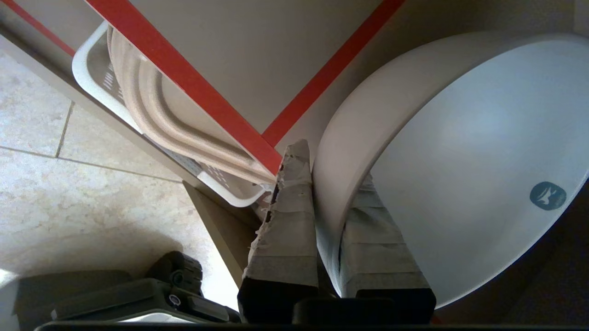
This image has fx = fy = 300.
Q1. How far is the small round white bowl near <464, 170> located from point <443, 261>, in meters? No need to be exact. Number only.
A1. 0.06

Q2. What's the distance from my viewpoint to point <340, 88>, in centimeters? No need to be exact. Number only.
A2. 15

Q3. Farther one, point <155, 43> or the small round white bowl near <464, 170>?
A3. small round white bowl near <464, 170>

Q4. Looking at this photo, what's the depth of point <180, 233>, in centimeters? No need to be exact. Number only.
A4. 69

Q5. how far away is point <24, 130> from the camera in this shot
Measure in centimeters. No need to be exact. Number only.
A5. 47

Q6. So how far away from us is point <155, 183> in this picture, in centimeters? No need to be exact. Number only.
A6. 62

